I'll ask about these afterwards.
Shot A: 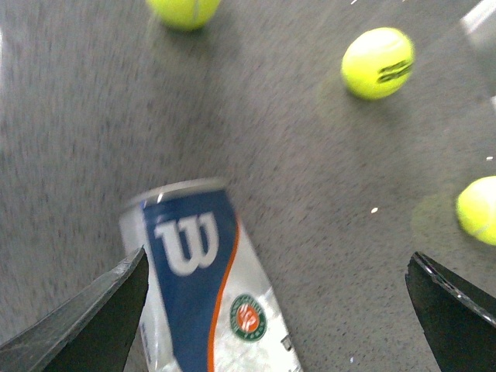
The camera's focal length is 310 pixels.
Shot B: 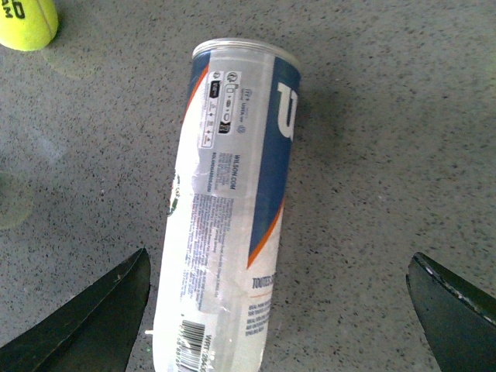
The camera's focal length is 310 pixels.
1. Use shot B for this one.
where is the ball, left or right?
left
